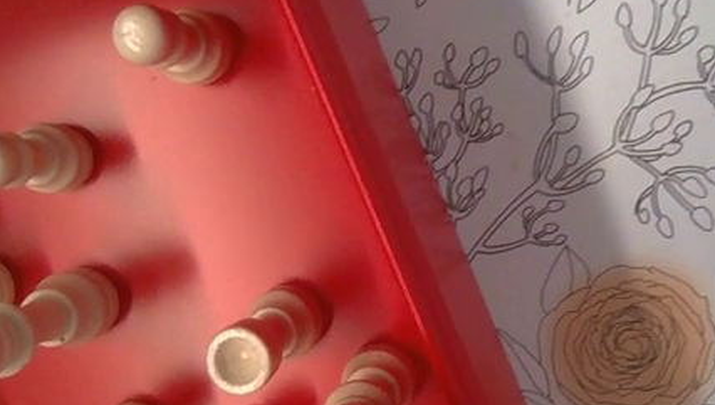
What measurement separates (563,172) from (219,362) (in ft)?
0.270

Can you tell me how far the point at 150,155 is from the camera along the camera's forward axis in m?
0.171

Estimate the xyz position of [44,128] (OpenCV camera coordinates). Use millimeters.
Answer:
(-66, -16, 166)

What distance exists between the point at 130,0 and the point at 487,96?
0.081 meters

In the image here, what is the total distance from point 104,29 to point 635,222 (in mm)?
125

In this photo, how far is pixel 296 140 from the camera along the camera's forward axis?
0.165m

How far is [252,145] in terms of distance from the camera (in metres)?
0.167

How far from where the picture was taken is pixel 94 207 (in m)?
0.175

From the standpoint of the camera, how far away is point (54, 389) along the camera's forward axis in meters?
0.182

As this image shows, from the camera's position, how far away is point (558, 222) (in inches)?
6.21

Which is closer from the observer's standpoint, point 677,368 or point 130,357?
point 677,368

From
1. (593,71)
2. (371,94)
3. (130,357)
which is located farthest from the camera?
(130,357)

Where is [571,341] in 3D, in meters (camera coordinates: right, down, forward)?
(0.049, 0.032, 0.160)

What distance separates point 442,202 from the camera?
0.519 feet

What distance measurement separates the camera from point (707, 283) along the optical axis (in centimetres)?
15.2

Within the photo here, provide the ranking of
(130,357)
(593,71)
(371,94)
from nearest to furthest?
(371,94)
(593,71)
(130,357)

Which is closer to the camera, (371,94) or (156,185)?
(371,94)

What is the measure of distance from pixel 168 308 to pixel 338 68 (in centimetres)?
8.4

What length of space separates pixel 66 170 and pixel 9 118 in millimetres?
22

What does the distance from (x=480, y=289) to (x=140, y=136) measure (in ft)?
0.276

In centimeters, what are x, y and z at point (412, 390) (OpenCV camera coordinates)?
(1.3, 4.2, 16.1)

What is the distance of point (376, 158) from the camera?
11.9 cm

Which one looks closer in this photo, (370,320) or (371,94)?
(371,94)
